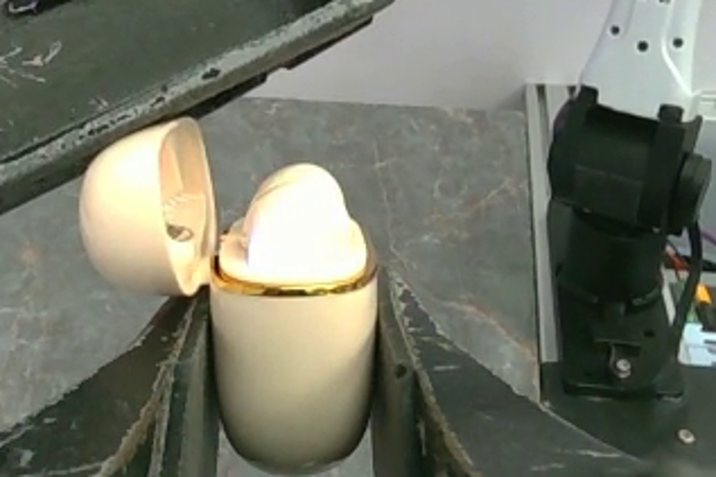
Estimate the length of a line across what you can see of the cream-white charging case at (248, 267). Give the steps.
Physical size ≈ 4.8 cm
Edges: (144, 132), (367, 421)
Apparent size = √((367 − 144)² + (421 − 132)²) = 365 px
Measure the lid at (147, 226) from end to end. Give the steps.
Physical size ≈ 2.2 cm
Edges: (147, 129), (147, 292)
Apparent size = 292 − 129 = 163 px
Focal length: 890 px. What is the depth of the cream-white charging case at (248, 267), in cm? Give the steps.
Depth = focal length × physical size ÷ apparent size = 890 × 4.8 ÷ 365 = 11.7 cm
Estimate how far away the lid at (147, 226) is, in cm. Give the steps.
Depth = focal length × physical size ÷ apparent size = 890 × 2.2 ÷ 163 = 12.0 cm
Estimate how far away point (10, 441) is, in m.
0.081
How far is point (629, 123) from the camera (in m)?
0.499
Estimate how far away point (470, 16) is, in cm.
82.9
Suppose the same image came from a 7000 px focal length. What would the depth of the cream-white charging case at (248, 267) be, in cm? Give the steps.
Depth = focal length × physical size ÷ apparent size = 7000 × 4.8 ÷ 365 = 92.1 cm
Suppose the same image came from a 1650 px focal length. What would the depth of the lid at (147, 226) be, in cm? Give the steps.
Depth = focal length × physical size ÷ apparent size = 1650 × 2.2 ÷ 163 = 22.3 cm
